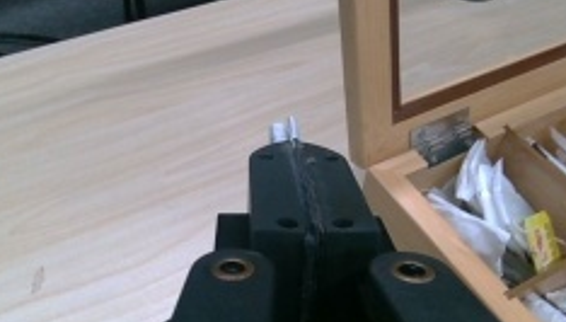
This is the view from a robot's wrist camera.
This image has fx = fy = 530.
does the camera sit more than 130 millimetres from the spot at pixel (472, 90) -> yep
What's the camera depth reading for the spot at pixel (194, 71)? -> approximately 414 millimetres
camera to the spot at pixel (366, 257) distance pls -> approximately 83 millimetres
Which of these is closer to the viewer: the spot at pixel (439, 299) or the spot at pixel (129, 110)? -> the spot at pixel (439, 299)
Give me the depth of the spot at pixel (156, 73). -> approximately 410 millimetres
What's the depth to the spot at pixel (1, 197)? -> approximately 318 millimetres
